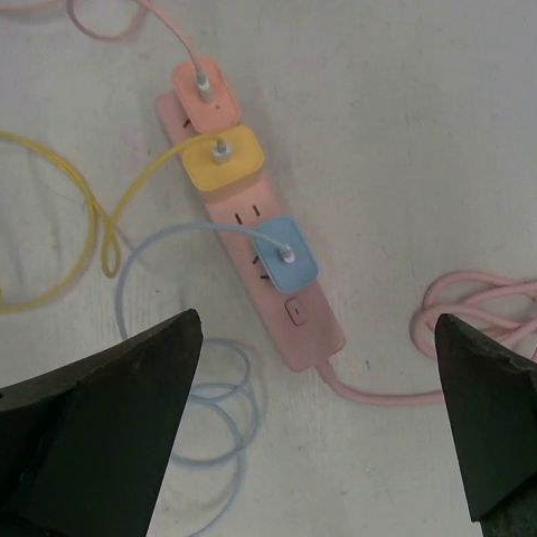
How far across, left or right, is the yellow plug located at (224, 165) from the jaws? Left 2.2 in
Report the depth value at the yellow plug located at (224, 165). 9.6 in
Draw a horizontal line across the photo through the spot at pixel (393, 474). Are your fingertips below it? No
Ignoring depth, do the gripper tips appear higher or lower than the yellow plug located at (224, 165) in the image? Lower
